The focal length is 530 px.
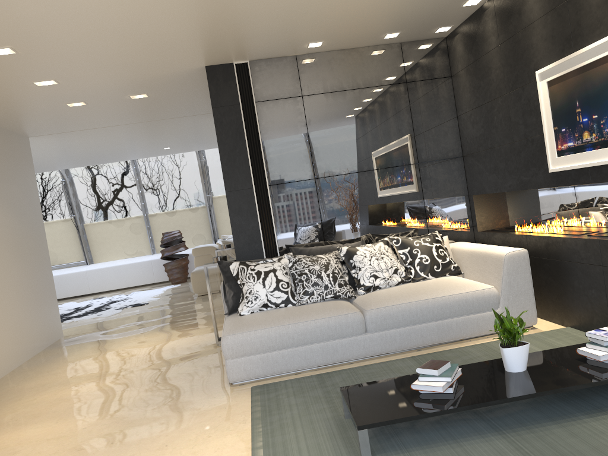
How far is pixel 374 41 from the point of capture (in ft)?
18.0

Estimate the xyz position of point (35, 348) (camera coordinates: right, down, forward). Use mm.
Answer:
(-3380, 1516, 6638)

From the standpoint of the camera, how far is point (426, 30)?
5.38m

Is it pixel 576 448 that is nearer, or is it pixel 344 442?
pixel 576 448

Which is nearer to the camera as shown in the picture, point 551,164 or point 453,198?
point 551,164

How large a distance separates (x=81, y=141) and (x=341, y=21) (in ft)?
17.8

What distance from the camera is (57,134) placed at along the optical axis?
7.62 meters

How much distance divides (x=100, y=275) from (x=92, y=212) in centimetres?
154

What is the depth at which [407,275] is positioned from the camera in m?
5.01

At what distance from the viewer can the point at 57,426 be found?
387cm

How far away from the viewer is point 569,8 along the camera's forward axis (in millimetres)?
3698

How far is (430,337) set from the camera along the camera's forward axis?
169 inches

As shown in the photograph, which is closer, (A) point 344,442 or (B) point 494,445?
(B) point 494,445

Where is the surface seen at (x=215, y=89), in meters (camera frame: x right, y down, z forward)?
(-0.91, -1.42, 5.43)

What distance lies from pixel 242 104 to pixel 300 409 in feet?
10.7

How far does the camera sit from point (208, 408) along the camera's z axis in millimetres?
3755

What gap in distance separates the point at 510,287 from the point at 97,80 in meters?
4.41

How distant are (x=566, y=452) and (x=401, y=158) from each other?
372cm

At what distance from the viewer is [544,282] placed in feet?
15.0

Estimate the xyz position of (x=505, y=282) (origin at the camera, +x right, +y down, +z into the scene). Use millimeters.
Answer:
(1674, 451, 4372)

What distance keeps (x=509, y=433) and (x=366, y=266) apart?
2.35 m

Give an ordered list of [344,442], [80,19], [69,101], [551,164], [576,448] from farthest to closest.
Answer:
[69,101], [551,164], [80,19], [344,442], [576,448]

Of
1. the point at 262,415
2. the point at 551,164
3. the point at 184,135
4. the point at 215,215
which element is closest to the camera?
the point at 262,415
